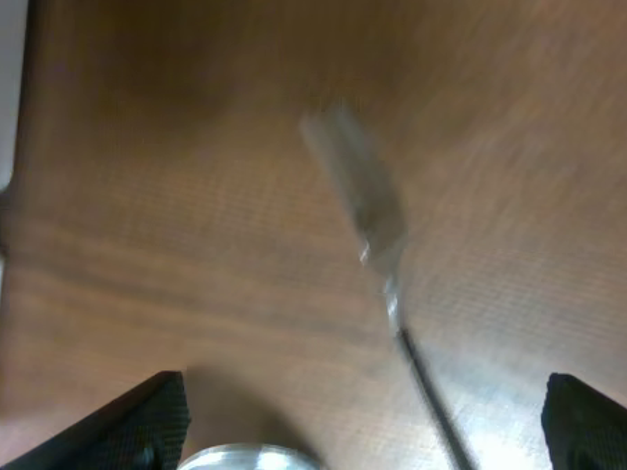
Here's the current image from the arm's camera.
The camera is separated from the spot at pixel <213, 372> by 7.0 in.
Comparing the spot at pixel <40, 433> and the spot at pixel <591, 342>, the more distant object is the spot at pixel <40, 433>.
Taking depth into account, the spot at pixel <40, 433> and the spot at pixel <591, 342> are 8.6 in apart.
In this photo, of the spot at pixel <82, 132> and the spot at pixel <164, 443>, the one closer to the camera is the spot at pixel <164, 443>.
